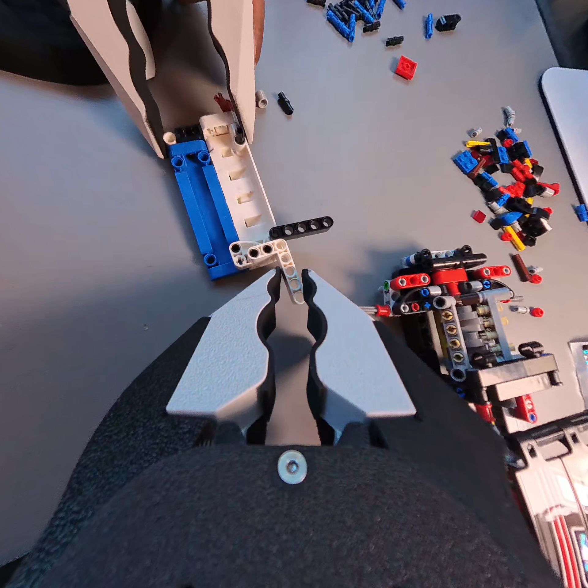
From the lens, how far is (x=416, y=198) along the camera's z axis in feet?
0.65

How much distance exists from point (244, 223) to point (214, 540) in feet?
0.47

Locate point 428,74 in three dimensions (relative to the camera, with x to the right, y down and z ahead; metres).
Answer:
(0.123, -0.200, 0.226)

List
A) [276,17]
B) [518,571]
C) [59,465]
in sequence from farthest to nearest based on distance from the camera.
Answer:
[276,17] > [59,465] > [518,571]

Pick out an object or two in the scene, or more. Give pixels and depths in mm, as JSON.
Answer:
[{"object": "black five-hole beam", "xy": [300, 227], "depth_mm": 148}, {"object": "sub-assembly", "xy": [219, 196], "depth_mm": 152}, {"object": "red plate", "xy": [406, 67], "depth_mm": 216}, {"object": "white L-shaped beam", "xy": [288, 273], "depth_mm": 142}]

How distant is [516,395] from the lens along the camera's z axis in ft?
0.41

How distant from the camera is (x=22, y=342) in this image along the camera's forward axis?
12.9 centimetres

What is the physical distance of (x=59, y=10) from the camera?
146mm

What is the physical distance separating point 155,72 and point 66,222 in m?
0.12

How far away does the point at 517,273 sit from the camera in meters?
0.20

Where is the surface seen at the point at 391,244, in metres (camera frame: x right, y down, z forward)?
(0.074, -0.037, 0.186)

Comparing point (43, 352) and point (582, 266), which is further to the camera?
point (582, 266)

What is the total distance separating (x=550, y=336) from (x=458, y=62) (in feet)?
0.87

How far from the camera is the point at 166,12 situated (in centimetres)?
18.3

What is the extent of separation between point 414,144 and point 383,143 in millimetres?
30

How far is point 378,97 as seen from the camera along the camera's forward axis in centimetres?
20.9

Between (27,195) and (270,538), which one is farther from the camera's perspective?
(27,195)

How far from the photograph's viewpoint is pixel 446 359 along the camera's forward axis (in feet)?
0.50
